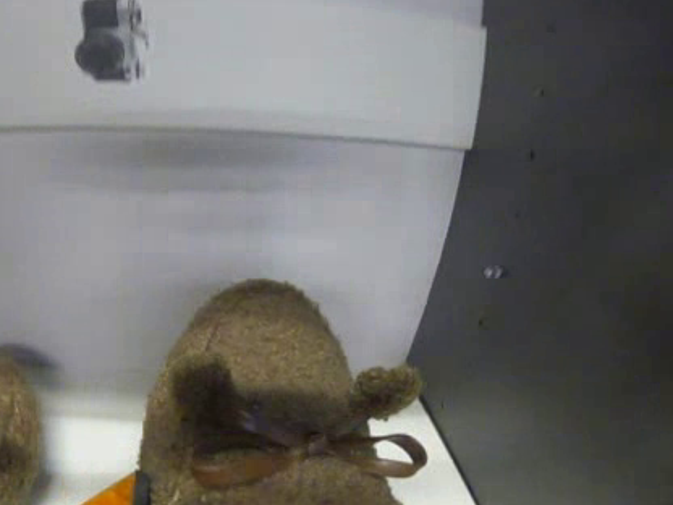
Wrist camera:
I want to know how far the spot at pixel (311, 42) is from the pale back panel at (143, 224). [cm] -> 13.0cm
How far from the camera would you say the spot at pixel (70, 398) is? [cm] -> 26.2cm
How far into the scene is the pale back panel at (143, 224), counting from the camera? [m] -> 0.246m
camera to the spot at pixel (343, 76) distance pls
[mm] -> 242mm
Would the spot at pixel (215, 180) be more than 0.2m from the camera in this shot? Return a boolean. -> True
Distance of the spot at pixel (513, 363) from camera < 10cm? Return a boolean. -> False
